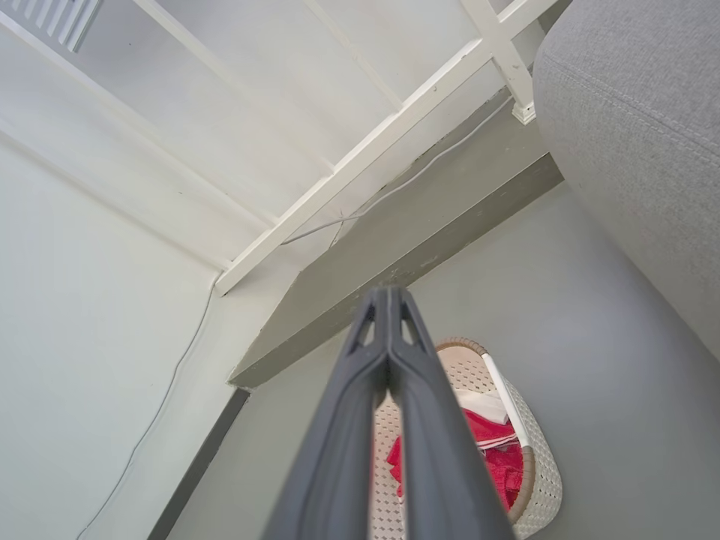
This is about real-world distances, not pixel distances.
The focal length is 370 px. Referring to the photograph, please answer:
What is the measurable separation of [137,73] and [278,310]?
0.679 m

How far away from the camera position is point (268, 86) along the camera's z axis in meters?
0.891

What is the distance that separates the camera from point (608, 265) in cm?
50.1

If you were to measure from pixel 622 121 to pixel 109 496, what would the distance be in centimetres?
122.7

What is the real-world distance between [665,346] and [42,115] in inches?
44.97

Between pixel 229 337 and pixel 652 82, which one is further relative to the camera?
pixel 229 337

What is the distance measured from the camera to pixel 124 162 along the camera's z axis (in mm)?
842

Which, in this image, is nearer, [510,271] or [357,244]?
[510,271]

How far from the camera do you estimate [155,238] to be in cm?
89.4

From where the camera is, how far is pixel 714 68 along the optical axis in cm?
18.5

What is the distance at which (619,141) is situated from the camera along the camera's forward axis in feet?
0.821

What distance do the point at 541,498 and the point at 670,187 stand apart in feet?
0.924

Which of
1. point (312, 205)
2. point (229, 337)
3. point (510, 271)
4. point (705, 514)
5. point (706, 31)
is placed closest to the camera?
point (706, 31)

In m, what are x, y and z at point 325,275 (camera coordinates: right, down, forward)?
(-0.088, 0.015, 0.974)

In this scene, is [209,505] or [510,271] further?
[209,505]

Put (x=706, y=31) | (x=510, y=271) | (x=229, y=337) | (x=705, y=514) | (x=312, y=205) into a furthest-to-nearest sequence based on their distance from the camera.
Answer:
(x=229, y=337), (x=312, y=205), (x=510, y=271), (x=705, y=514), (x=706, y=31)

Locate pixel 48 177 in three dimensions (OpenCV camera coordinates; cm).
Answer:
(-65.5, -19.5, 77.1)

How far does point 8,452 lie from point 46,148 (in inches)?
25.76

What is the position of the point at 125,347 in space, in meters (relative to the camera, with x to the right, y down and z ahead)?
(-0.558, 0.186, 0.885)

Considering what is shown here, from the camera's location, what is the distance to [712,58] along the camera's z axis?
18.7cm

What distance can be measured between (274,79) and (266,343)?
2.190 feet

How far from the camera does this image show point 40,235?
2.542 ft

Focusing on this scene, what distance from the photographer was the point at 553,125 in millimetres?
358
